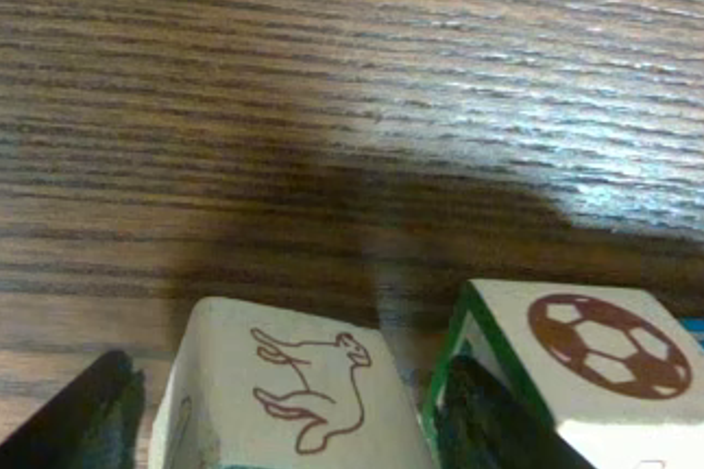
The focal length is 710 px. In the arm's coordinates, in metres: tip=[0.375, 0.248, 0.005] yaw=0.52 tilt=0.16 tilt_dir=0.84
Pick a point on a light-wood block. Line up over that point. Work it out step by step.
Light-wood block: pixel (297, 389)
Spot straight below the gripper: (284, 391)
Error right in the image ≈ 0.002 m
Error up in the image ≈ 0.005 m
Image right, in the arm's axes = (cos(yaw), sin(yaw)) = (cos(0.52), sin(0.52)) = (0.868, 0.497)
Image up, in the arm's axes = (-sin(yaw), cos(yaw)) = (-0.497, 0.868)
Move = error right × image right + error up × image up = 0.002 × (0.868, 0.497) + 0.005 × (-0.497, 0.868) = (-0.001, 0.005) m
Goal = tip + move = (0.375, 0.248) + (-0.001, 0.005) = (0.374, 0.253) m
Distance to move = √((-0.001)² + 0.005²) = 0.005 m
Already lined up (within 0.02 m)? 0.005 < 0.02, so yes
